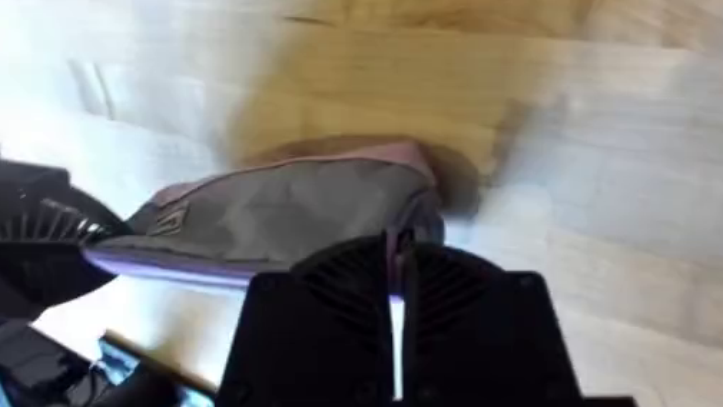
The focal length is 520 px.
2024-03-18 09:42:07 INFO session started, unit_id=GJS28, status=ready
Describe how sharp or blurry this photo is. The photo is rather blurry, with soft edges and little fine detail.
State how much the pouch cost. Can't tell from the photo.
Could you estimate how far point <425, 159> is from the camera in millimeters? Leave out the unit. 295
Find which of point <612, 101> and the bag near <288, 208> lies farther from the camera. bag near <288, 208>
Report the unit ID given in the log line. The unit ID in the log line is GJS28.
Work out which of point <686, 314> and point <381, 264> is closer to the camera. point <381, 264>
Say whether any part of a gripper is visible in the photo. Yes, it is.
